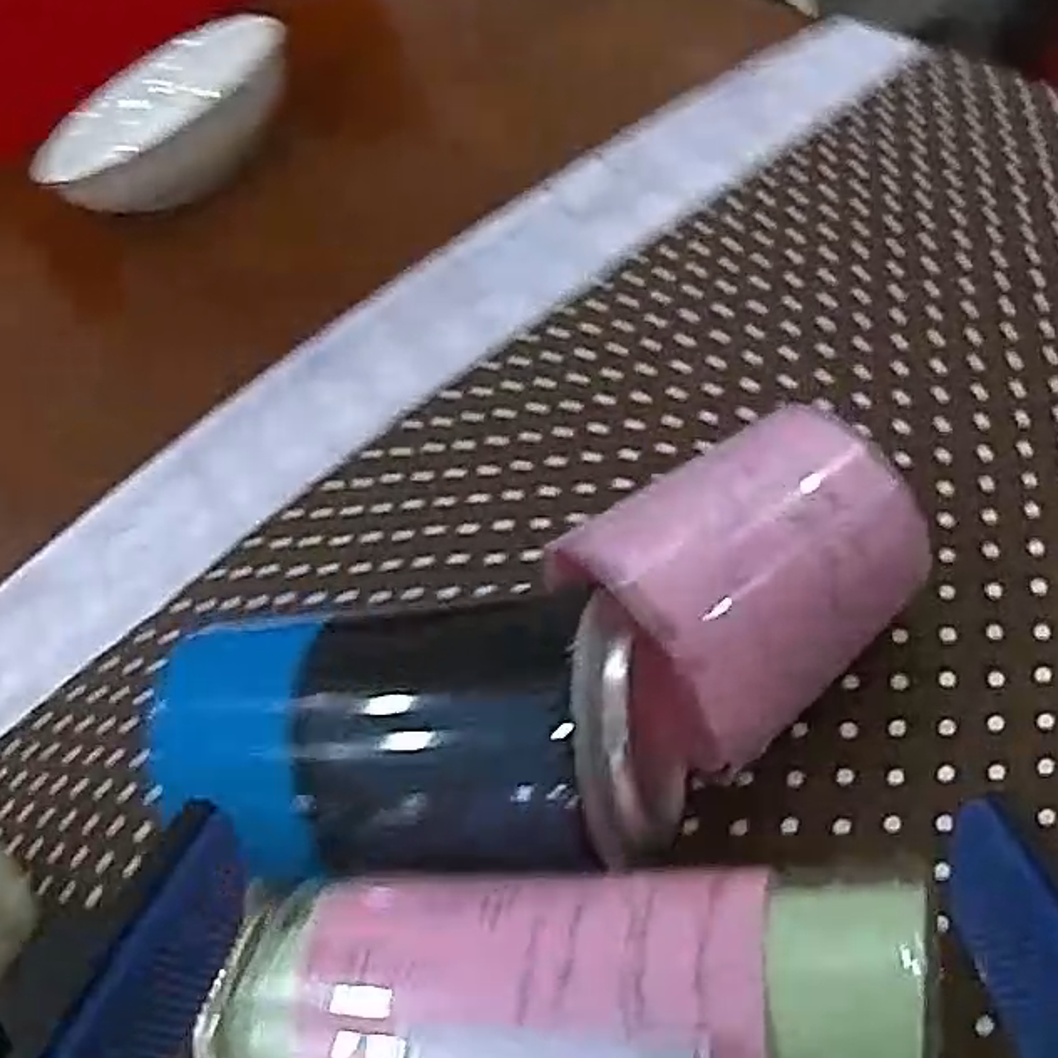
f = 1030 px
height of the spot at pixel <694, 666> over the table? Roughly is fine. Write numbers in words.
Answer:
five centimetres
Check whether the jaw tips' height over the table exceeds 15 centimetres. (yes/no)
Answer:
no
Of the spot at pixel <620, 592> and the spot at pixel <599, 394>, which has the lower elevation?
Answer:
the spot at pixel <599, 394>
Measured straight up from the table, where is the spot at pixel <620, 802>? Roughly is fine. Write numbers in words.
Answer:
five centimetres
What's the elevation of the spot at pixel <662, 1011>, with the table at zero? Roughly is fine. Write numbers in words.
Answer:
seven centimetres
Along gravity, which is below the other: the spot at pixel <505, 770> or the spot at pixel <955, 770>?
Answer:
the spot at pixel <955, 770>
